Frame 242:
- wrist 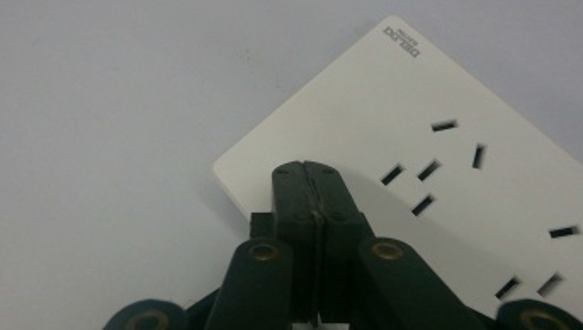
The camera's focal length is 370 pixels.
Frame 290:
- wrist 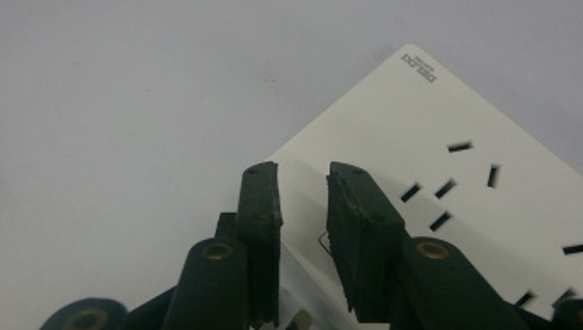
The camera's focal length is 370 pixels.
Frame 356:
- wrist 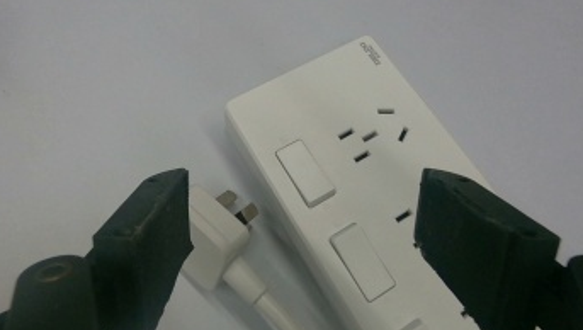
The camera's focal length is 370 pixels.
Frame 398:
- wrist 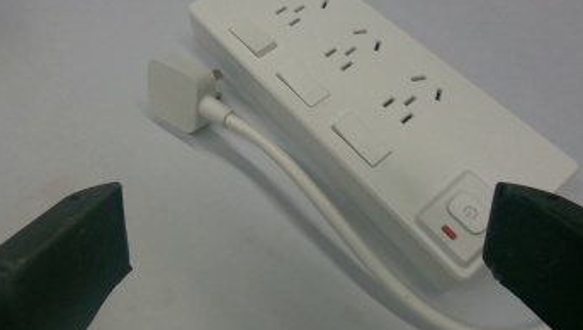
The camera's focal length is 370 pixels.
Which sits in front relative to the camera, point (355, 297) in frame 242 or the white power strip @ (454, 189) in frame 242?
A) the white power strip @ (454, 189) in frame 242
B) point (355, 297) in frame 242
B)
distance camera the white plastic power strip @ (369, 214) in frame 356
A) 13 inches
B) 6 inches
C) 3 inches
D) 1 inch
B)
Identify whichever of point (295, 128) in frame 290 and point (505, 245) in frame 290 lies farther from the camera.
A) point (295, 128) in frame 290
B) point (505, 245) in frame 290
A)
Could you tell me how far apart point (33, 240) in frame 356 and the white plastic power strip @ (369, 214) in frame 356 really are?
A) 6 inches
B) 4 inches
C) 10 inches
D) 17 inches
A)
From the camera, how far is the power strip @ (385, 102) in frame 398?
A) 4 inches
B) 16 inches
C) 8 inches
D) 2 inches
C)
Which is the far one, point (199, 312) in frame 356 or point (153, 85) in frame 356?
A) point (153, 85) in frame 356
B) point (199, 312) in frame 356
A)
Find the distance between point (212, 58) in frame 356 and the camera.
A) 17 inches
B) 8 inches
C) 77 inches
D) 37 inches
B)
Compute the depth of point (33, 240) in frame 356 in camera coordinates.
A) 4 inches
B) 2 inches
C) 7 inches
C)
